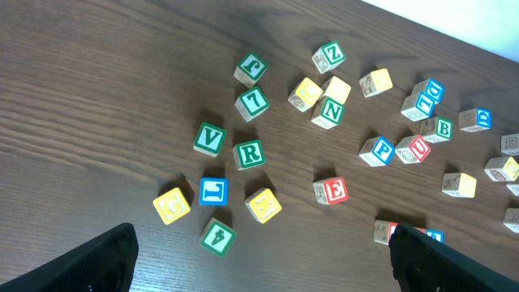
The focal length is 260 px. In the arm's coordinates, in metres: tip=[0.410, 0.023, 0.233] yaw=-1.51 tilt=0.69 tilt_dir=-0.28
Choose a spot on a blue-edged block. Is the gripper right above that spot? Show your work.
Blue-edged block: at (213, 186)
Spot straight below the gripper: (208, 208)
Error right in the image ≈ 0.003 m
Error up in the image ≈ 0.026 m
Image right, in the arm's axes = (cos(yaw), sin(yaw)) = (cos(-1.51), sin(-1.51)) = (0.061, -0.998)
Image up, in the arm's axes = (-sin(yaw), cos(yaw)) = (0.998, 0.061)
Move = error right × image right + error up × image up = 0.003 × (0.061, -0.998) + 0.026 × (0.998, 0.061) = (0.026, -0.001) m
Target = tip + move = (0.410, 0.023) + (0.026, -0.001) = (0.436, 0.022) m
Distance to move = √(0.026² + (-0.001)²) = 0.026 m
Lined up (within 0.02 m)? 0.026 ≥ 0.02, so no
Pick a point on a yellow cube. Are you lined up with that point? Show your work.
Yellow cube: at (262, 203)
Spot straight below the gripper: (208, 208)
Error right in the image ≈ 0.059 m
Error up in the image ≈ 0.006 m
Image right, in the arm's axes = (cos(yaw), sin(yaw)) = (cos(-1.51), sin(-1.51)) = (0.061, -0.998)
Image up, in the arm's axes = (-sin(yaw), cos(yaw)) = (0.998, 0.061)
Move = error right × image right + error up × image up = 0.059 × (0.061, -0.998) + 0.006 × (0.998, 0.061) = (0.010, -0.059) m
Target = tip + move = (0.410, 0.023) + (0.010, -0.059) = (0.420, -0.036) m
Distance to move = √(0.010² + (-0.059)²) = 0.060 m
Lined up (within 0.02 m)? 0.060 ≥ 0.02, so no
